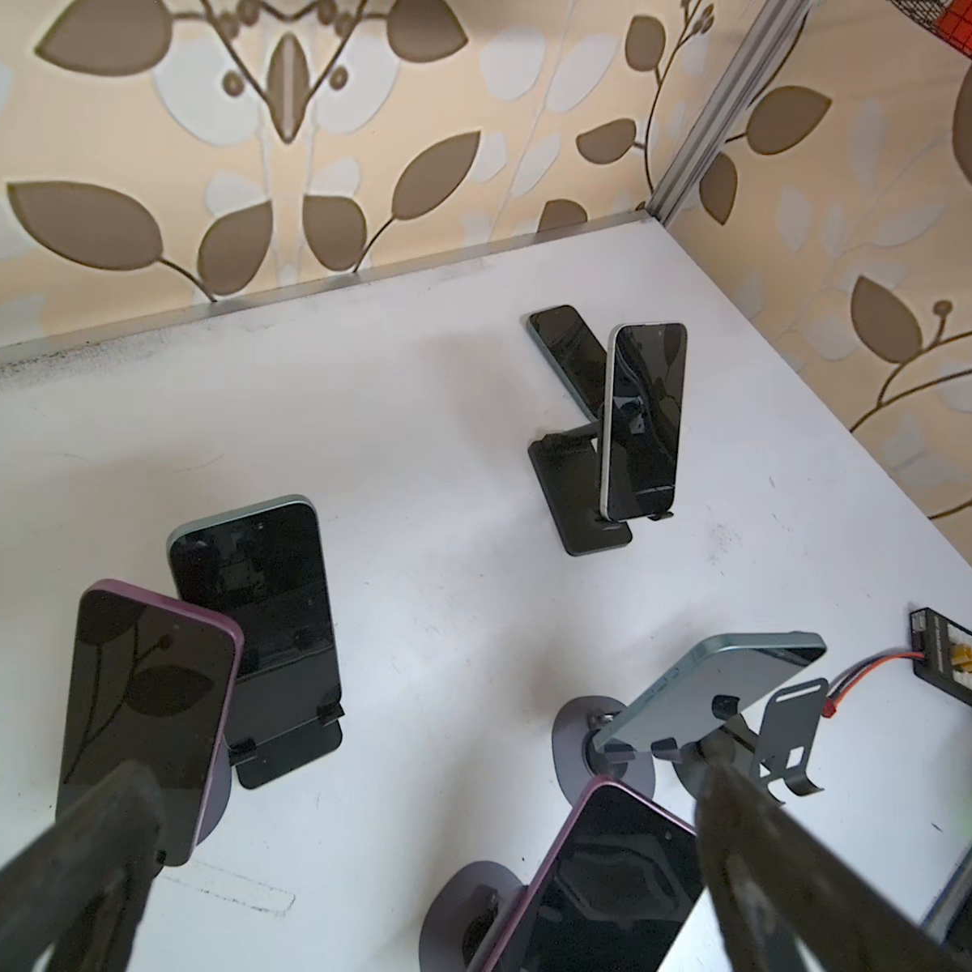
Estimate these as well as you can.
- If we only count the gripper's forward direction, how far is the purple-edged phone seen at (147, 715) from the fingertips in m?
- 0.114 m
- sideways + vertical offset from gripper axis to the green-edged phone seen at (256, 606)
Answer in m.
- Left by 0.090 m; down by 0.092 m
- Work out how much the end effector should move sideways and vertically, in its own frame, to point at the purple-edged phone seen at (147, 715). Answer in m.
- Left by 0.130 m; down by 0.114 m
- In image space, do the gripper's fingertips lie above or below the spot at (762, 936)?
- Above
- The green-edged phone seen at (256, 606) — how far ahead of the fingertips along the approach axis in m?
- 0.160 m
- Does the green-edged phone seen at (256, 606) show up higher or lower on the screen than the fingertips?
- Higher
